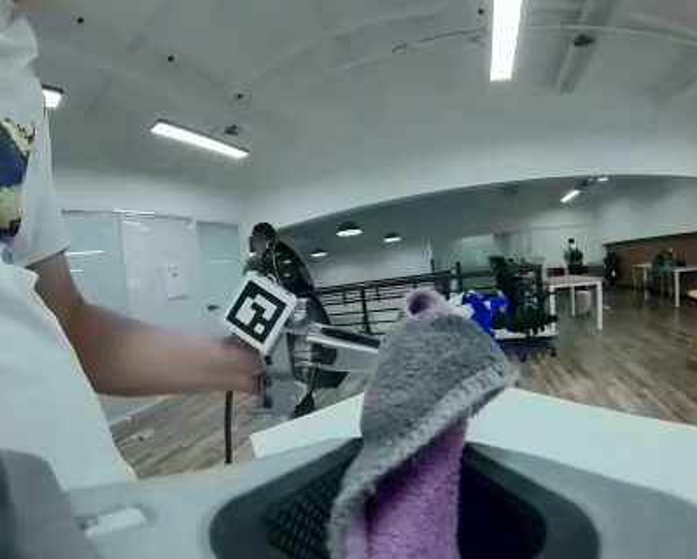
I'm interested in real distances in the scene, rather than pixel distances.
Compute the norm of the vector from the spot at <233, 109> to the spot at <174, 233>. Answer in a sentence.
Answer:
The direct distance between the spot at <233, 109> and the spot at <174, 233> works out to 1.83m.
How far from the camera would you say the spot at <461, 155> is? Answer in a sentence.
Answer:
The distance from the camera to the spot at <461, 155> is 3.09m.
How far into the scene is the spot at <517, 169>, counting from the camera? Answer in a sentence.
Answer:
From where the picture was taken, the spot at <517, 169> is about 2.82m away.
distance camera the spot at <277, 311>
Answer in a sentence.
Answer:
The distance between the lens and the spot at <277, 311> is 0.28m.
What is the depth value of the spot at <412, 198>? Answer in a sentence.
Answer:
From the viewpoint of this photo, the spot at <412, 198> is 3.48m away.
